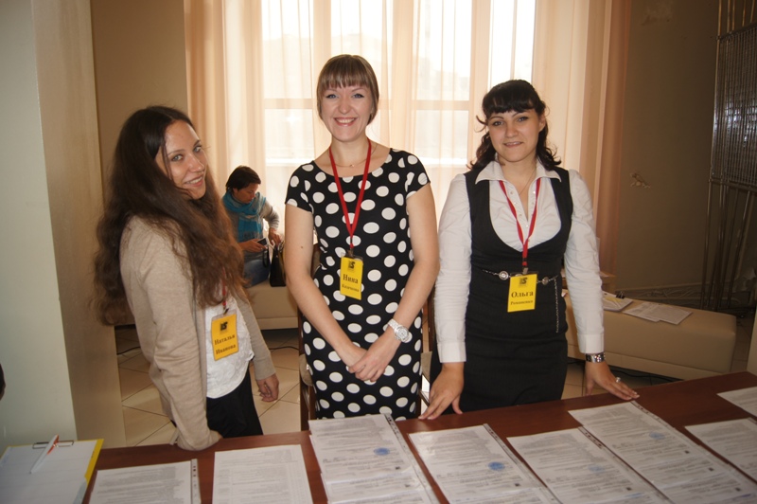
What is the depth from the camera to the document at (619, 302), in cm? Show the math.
Edges: (602, 293), (632, 302)
True span across the line of sight ≈ 19.8 cm
Apparent span = √((632 − 602)² + (302 − 293)²) = 31 px
Focal length ≈ 570 px
Distance from the camera = focal length × true span / apparent span = 570 × 19.8 / 31 = 364.1 cm
